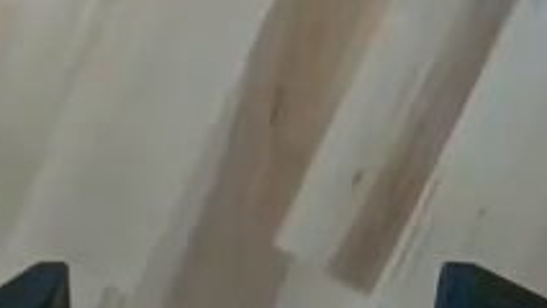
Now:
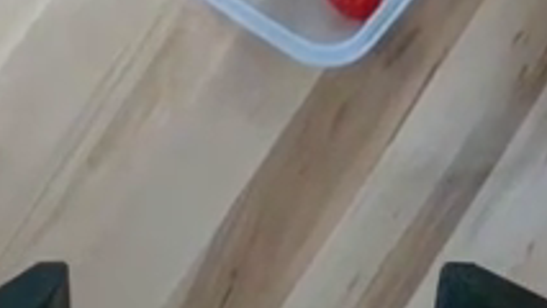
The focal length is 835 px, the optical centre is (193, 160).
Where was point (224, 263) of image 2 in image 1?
[267, 78]
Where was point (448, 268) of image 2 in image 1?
on the gripper
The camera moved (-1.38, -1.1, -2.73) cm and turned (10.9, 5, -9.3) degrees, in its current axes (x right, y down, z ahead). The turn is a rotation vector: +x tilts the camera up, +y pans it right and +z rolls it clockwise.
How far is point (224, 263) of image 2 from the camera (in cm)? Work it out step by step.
Match in image 1: (267, 78)
Lens distortion: small
Corrected for the turn = (267, 78) rotated by (-10.9, -5, 9.3) degrees = (193, 244)
Parallax in x = 193 − 224 = -31 px
Pixels from centre = 193 − 193 = 0 px
Depth = (focal length × move right − pixels from centre × move ahead) ÷ parallax = (835 × (-1.38) − 0 × (-2.73)) ÷ (-31) = (-1152.3 − 0) ÷ (-31) = -1152.3 ÷ (-31) = 37.2 cm
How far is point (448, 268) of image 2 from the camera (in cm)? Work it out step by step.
Match in image 1: it moves with the camera, so can't triangulate
Depth by eye ≈ 11.6 cm
